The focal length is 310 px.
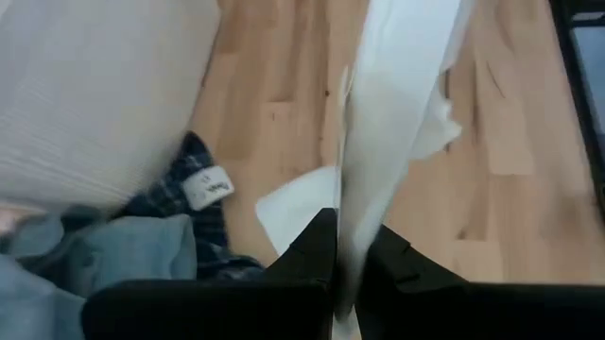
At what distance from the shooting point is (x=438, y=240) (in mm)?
311

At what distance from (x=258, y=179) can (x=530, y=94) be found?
33.4cm

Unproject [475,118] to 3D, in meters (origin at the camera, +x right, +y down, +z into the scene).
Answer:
(0.198, -0.063, 0.353)

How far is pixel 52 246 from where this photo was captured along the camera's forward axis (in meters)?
0.229

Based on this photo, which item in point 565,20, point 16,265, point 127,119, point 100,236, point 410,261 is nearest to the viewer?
point 410,261

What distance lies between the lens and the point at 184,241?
0.267 metres

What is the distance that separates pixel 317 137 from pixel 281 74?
109 millimetres

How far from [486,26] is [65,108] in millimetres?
471

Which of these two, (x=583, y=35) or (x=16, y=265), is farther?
(x=583, y=35)

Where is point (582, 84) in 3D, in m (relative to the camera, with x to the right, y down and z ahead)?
(0.322, -0.103, 0.351)

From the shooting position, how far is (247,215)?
0.347 metres

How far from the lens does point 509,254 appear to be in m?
0.298

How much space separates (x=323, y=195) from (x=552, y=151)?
0.830ft

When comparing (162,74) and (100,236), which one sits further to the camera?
(162,74)

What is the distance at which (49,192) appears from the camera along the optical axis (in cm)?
23.4

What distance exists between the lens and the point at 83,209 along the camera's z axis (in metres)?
0.263

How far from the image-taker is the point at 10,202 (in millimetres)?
218
